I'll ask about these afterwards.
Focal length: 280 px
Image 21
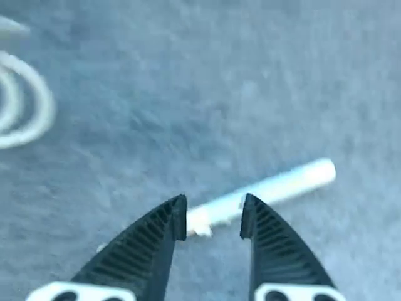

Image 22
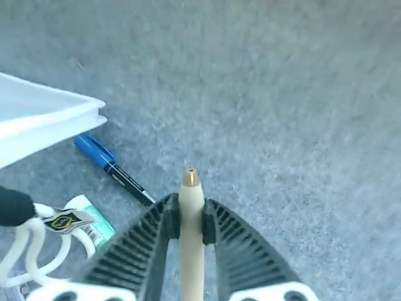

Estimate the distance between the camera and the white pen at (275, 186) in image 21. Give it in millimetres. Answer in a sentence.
Seen from the camera, the white pen at (275, 186) in image 21 lies at a depth of 151 mm.

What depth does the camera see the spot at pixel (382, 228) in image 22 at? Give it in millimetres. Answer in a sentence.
The picture puts the spot at pixel (382, 228) in image 22 at a depth of 254 mm.

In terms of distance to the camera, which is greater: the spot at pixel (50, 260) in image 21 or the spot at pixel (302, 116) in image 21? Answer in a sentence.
Comparing how far the spot at pixel (50, 260) in image 21 and the spot at pixel (302, 116) in image 21 are from the camera, the farther is the spot at pixel (50, 260) in image 21.

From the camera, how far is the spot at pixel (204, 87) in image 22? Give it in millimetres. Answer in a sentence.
Measured from the camera, the spot at pixel (204, 87) in image 22 is 288 mm away.

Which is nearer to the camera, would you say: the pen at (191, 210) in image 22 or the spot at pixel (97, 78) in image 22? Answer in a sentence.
The pen at (191, 210) in image 22 and the spot at pixel (97, 78) in image 22 differ in depth, and the closer of them is the pen at (191, 210) in image 22.

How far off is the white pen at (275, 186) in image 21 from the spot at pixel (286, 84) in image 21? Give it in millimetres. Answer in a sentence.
The straight-line distance between the spot at pixel (286, 84) in image 21 and the white pen at (275, 186) in image 21 is 54 mm.

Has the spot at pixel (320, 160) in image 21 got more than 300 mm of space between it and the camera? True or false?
false

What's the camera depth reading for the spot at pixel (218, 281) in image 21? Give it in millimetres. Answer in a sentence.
In camera coordinates, the spot at pixel (218, 281) in image 21 has a depth of 173 mm.

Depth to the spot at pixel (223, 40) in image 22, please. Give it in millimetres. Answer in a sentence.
The range from the camera to the spot at pixel (223, 40) in image 22 is 307 mm.

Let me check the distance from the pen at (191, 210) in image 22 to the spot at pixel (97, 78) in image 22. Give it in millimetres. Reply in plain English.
Straight-line distance, the pen at (191, 210) in image 22 to the spot at pixel (97, 78) in image 22: 214 mm.

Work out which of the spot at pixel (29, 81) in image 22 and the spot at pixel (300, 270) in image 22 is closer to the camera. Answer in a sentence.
Looking at the spot at pixel (29, 81) in image 22 and the spot at pixel (300, 270) in image 22, what sits nearer the lens is the spot at pixel (300, 270) in image 22.

